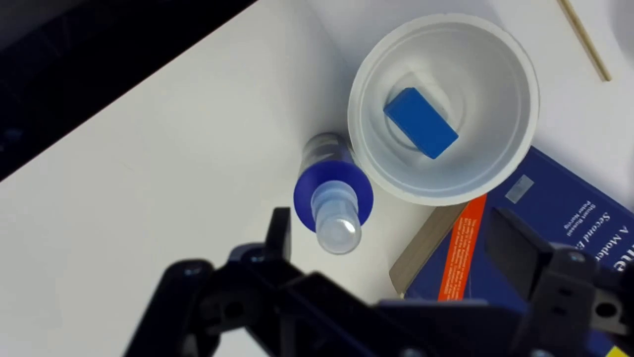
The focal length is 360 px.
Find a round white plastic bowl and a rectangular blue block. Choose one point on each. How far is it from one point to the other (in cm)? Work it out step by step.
Round white plastic bowl: at (448, 55), depth: about 33.0 cm
Rectangular blue block: at (410, 112), depth: about 33.3 cm
Offset in the image plane: about 6.1 cm
Depth offset = 33.3 - 33.0 = 0.3 cm
Distance = sqrt(offset in the image plane^2 + depth offset^2) = sqrt(6.1^2 + 0.3^2) = 6.1 cm
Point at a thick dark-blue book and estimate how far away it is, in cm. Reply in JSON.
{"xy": [577, 218], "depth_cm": 34.5}
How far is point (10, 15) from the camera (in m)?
0.534
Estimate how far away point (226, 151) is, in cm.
37.3
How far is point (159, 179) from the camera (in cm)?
38.0
